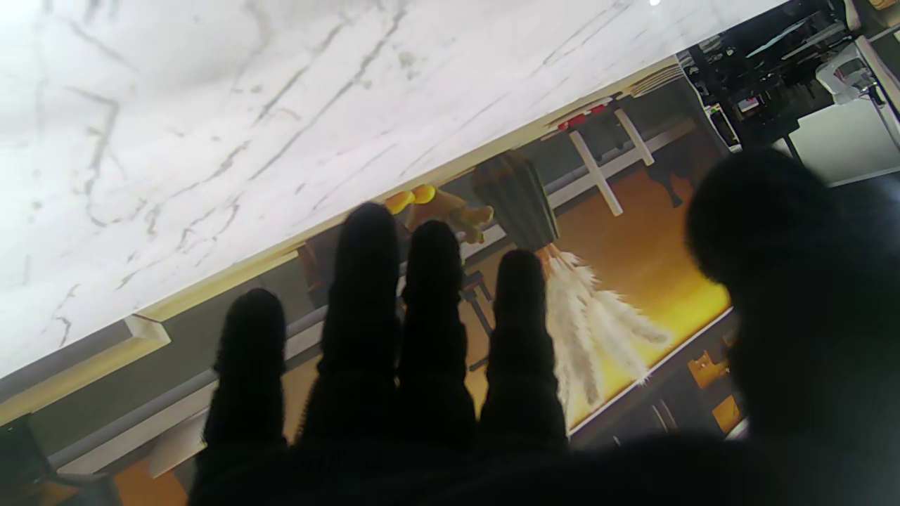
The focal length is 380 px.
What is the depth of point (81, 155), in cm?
12.9
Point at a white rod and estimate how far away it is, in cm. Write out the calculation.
Location: (576, 138)
Endpoints: (572, 131), (620, 214)
Apparent size = √((620 - 572)² + (214 - 131)²) = 96 px
Physical size ≈ 18.8 cm
Depth = focal length · physical size / apparent size = 380 · 18.8 / 96 = 74.4 cm
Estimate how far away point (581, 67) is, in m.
0.301
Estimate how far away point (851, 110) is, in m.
2.096
